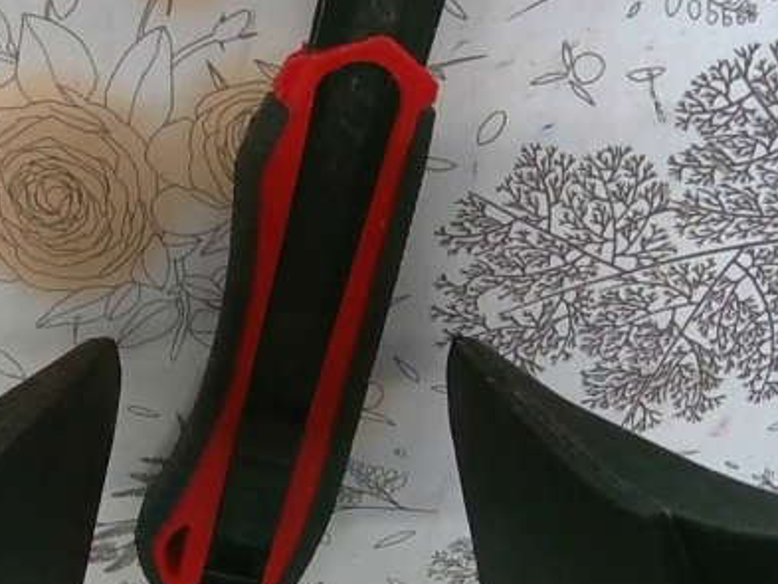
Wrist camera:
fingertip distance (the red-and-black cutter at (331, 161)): 1.6 in.
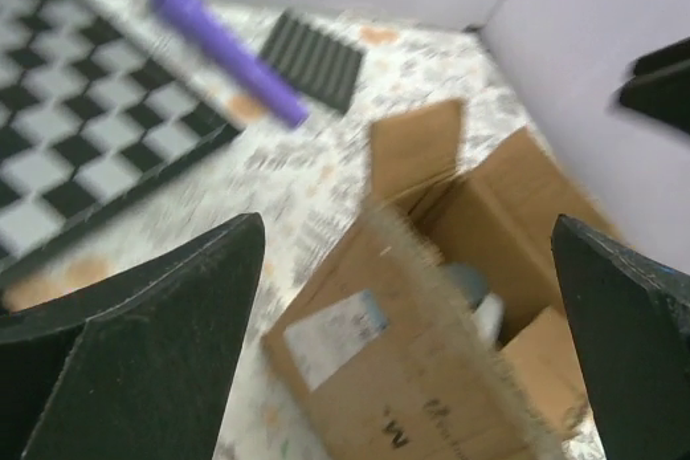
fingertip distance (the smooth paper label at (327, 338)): 9.4 in.
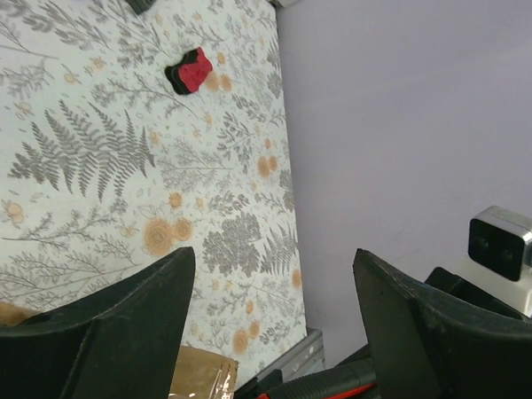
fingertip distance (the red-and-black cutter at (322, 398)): 3.5 in.
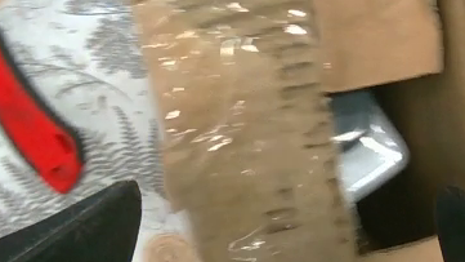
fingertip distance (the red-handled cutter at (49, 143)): 10.1 in.
